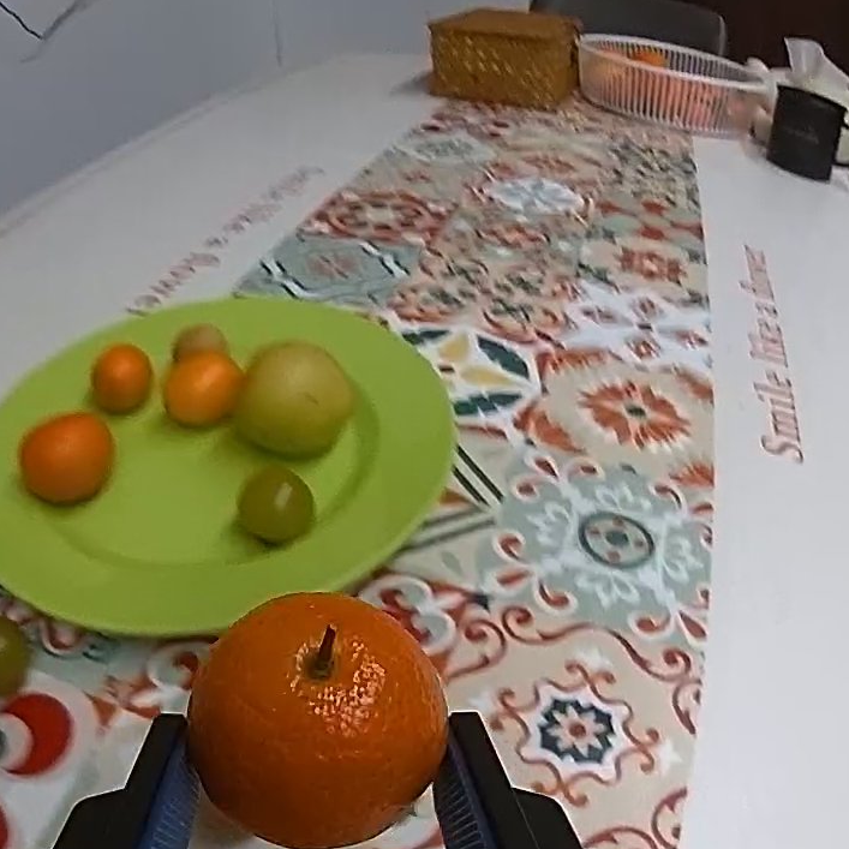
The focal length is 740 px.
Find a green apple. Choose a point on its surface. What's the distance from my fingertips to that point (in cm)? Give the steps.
Where the fingertips would meet: at (322, 738), depth: about 12.9 cm
Green apple: at (294, 404), depth: about 29.6 cm
Forward = object depth - fingertip depth = 29.6 - 12.9 = 16.7 cm
Right of the fingertips: about -1.0 cm
Down from the fingertips: about -8.9 cm
Total distance = sqrt(forward^2 + right^2 + down^2) = sqrt(16.7^2 + (-1.0)^2 + (-8.9)^2) = 18.9 cm
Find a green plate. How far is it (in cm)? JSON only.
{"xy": [155, 555], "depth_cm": 28.9}
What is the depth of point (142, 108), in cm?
135.5
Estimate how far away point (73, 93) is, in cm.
116.8
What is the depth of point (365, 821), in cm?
10.3
